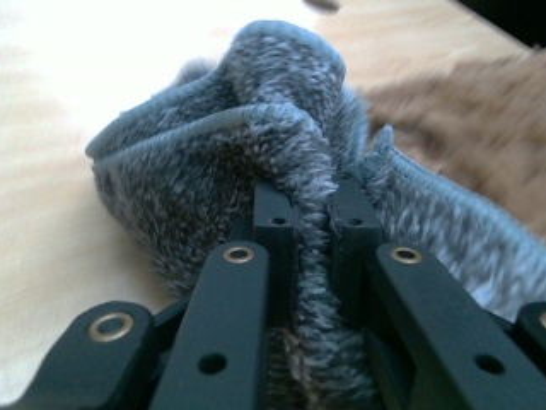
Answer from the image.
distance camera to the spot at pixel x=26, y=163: 21 centimetres
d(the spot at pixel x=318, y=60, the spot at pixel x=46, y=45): 26 centimetres
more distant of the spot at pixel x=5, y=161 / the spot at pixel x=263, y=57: the spot at pixel x=5, y=161
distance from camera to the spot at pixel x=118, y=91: 27 centimetres
